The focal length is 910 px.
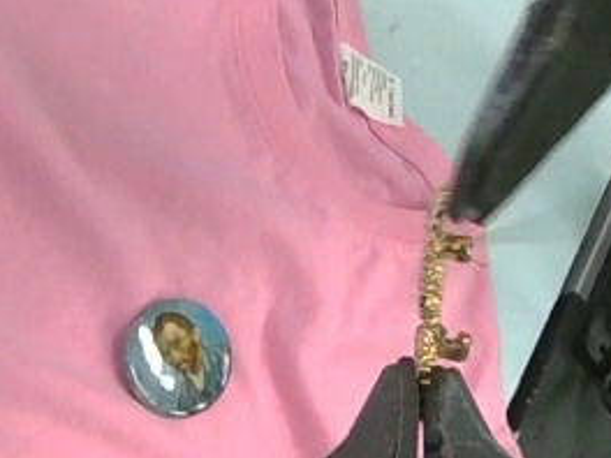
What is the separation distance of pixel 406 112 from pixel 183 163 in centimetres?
13.1

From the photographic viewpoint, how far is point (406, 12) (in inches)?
18.52

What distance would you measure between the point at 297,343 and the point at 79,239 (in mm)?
95

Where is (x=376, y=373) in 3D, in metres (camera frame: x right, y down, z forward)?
(0.031, 0.063, 0.391)

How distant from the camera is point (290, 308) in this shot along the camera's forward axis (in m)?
0.374

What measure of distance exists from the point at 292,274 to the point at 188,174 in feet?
0.191

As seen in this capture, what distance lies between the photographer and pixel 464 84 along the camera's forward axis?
48.1cm

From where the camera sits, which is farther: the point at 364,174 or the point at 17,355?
the point at 364,174

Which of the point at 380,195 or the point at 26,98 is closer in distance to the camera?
the point at 26,98

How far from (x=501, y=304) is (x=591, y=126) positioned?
0.518ft

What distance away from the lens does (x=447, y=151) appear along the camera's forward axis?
0.458 m

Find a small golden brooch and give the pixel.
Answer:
(431, 290)

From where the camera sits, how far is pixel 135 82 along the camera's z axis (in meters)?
0.363

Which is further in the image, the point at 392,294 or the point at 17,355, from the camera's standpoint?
the point at 392,294

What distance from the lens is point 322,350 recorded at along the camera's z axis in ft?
1.233

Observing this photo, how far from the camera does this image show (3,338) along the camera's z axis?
1.006ft

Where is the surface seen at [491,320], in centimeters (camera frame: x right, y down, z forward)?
(9.2, 4.5, 43.6)

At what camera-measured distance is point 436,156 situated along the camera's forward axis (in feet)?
1.452
